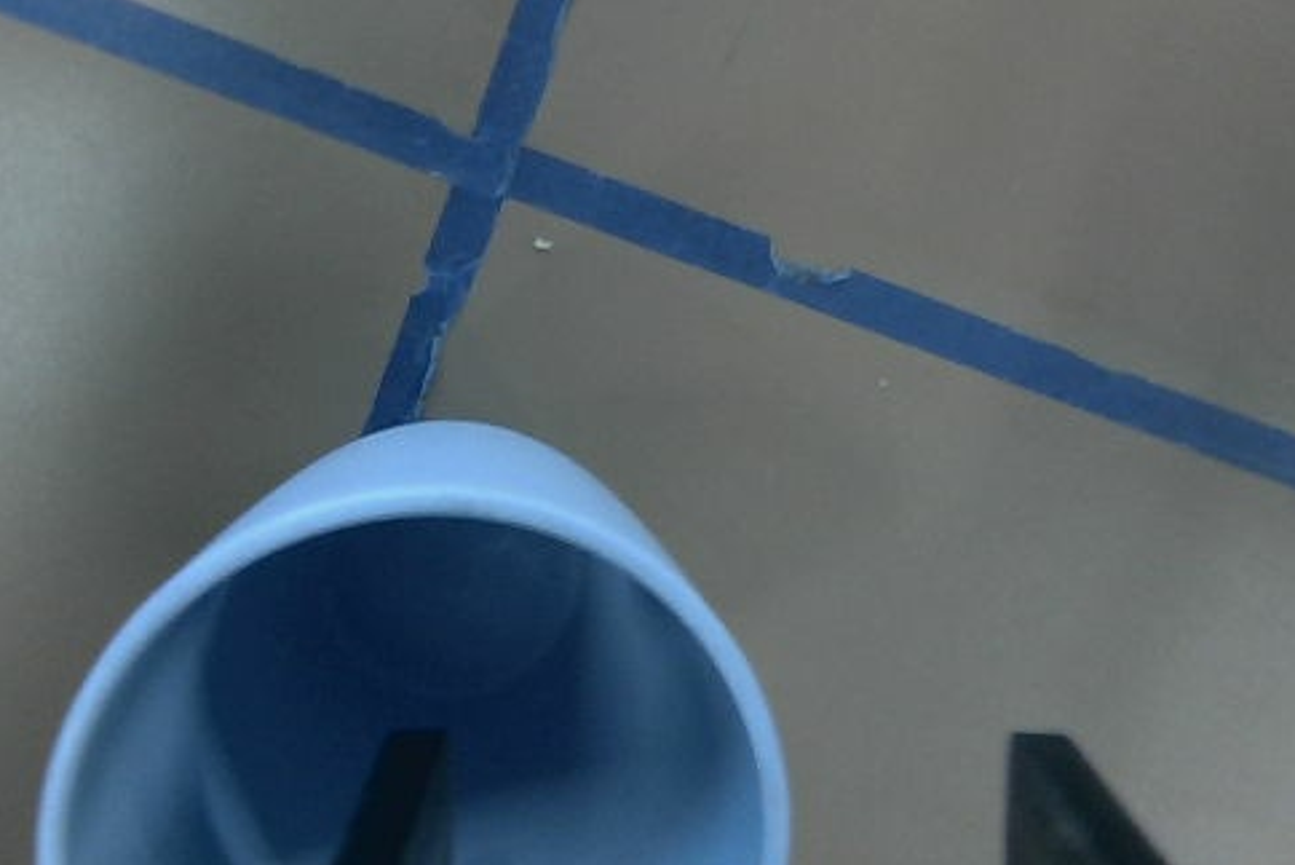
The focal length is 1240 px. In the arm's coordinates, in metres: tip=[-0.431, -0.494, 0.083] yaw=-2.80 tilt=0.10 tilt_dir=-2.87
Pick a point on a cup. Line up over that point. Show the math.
Cup: at (442, 579)
Going straight down, the gripper lands at: (721, 789)
Gap right in the picture ≈ -0.038 m
Gap up in the picture ≈ 0.006 m
Picture right, in the arm's axes = (cos(yaw), sin(yaw)) = (cos(-2.80), sin(-2.80)) = (-0.942, -0.335)
Picture up, in the arm's axes = (-sin(yaw), cos(yaw)) = (0.335, -0.942)
Move = gap right × picture right + gap up × picture up = -0.038 × (-0.942, -0.335) + 0.006 × (0.335, -0.942) = (0.038, 0.007) m
New position = tip + move = (-0.431, -0.494) + (0.038, 0.007) = (-0.393, -0.487) m
Distance to move = √(0.038² + 0.007²) = 0.039 m
Lined up to begin with (within 0.02 m)? 0.039 ≥ 0.02, so no
